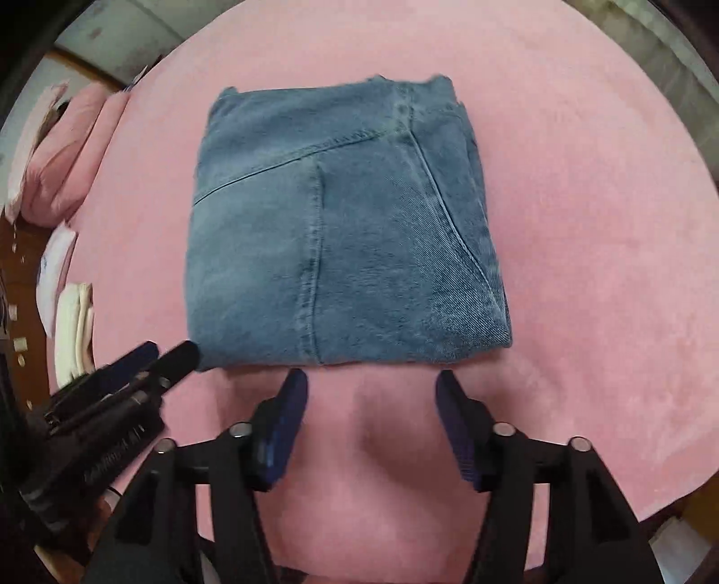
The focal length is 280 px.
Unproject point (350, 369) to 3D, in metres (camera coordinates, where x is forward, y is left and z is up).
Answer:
(0.216, 0.012, -0.049)

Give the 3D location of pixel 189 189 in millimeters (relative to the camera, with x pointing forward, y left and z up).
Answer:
(286, 233, 157)

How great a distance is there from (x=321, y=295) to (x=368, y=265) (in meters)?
0.042

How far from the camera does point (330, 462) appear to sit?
0.690 ft

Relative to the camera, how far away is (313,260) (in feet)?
0.684

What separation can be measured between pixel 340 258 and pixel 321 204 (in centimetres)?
5.0

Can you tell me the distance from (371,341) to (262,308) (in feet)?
0.303

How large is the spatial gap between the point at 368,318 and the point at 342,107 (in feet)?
0.669

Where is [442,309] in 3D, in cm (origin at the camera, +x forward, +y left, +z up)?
(18.2, -5.2, -0.1)

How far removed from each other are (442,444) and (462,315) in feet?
0.336

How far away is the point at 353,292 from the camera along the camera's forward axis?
20.1 cm

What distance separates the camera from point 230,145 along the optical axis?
24.3 centimetres

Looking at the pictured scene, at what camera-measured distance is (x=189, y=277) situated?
0.240 meters

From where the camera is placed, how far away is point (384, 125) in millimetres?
203

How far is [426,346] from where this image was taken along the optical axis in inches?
7.53

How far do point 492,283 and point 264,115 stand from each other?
0.282 m

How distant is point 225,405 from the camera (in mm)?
250

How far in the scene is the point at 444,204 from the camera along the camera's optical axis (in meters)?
0.187
